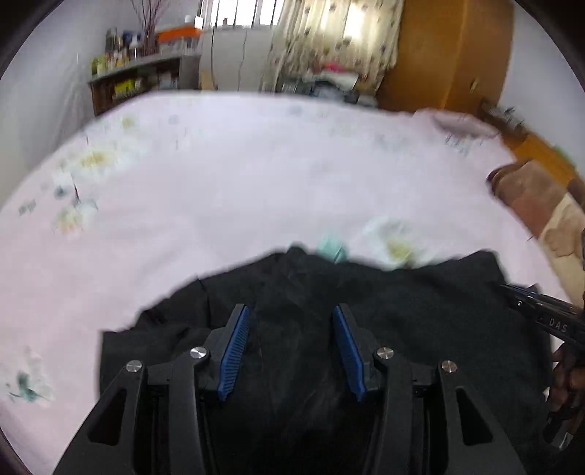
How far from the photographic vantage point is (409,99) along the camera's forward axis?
110.9 cm

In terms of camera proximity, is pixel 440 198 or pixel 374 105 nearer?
pixel 440 198

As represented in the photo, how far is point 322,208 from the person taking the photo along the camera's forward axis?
0.287m

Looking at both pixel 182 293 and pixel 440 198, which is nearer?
pixel 182 293

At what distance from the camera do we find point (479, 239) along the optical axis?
0.307 m

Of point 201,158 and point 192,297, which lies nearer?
point 192,297

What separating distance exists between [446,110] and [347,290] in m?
1.406

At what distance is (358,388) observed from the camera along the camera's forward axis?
0.064 m

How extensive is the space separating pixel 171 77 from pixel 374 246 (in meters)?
1.529

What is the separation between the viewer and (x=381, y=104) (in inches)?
55.12

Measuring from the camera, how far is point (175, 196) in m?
0.252

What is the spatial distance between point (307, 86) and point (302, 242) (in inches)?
56.71

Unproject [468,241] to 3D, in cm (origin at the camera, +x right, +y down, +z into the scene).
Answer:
(31.1, -1.7, 29.8)

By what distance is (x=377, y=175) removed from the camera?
0.381 metres

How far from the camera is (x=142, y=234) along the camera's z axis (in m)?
0.205

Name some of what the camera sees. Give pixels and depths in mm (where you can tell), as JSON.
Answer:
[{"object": "pale pink flowered sheet", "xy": [237, 190], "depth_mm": 281}, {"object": "cluttered shelf", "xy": [142, 80]}, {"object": "large black padded garment", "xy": [384, 329], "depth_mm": 137}]

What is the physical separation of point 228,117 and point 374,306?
54.2 centimetres

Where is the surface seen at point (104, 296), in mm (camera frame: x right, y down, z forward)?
(-168, 41, 151)
